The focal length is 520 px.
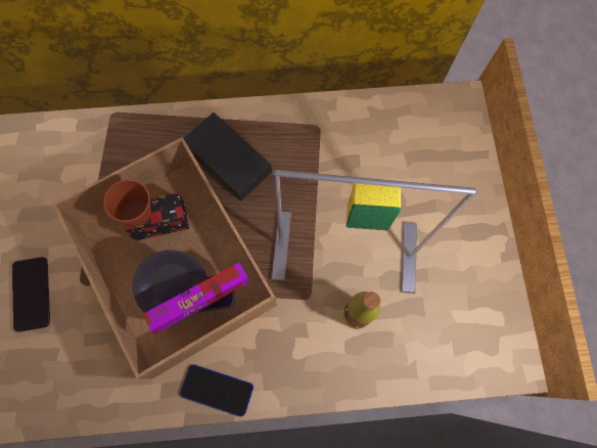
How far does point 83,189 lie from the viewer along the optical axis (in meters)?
1.08

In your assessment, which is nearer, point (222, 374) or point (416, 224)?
point (222, 374)

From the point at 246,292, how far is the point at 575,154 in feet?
5.42

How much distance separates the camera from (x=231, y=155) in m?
1.19

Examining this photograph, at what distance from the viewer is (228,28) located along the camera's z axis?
4.278ft

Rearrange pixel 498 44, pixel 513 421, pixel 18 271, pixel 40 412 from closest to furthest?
pixel 40 412
pixel 18 271
pixel 513 421
pixel 498 44

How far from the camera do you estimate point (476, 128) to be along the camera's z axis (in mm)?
1267

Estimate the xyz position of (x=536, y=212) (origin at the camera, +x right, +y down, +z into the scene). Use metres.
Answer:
(0.493, -0.024, 1.083)

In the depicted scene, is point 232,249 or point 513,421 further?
point 513,421

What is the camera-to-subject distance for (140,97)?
1579 millimetres

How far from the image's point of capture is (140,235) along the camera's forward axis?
1147mm

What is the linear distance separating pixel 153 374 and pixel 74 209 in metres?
0.40

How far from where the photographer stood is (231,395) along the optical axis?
3.543 ft

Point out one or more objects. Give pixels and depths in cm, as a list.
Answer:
- box [195,299]: 100.3 cm
- cup [128,203]: 112.3 cm
- phone [217,390]: 108.2 cm

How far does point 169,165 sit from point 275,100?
307mm

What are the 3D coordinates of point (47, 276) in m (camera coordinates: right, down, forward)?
(-0.551, 0.116, 1.146)

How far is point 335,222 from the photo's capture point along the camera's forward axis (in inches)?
47.07

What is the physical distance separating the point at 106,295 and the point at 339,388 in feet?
1.71
